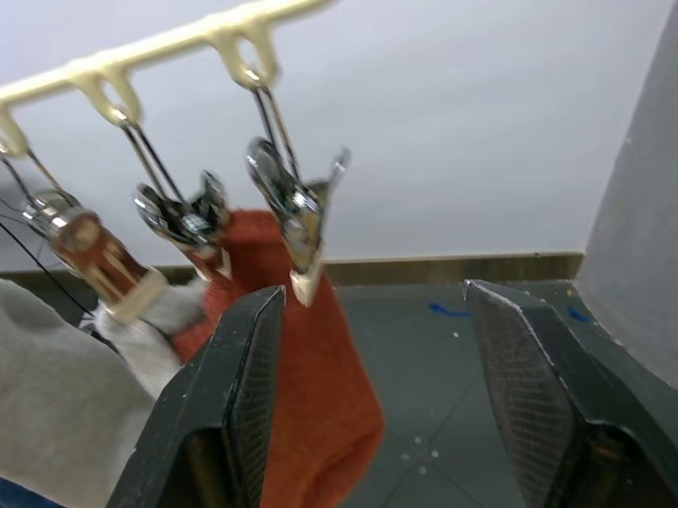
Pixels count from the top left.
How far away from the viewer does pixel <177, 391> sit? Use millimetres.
64 mm
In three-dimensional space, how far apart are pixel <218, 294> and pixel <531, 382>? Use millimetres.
126 mm
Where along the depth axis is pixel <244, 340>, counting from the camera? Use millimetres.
72 mm
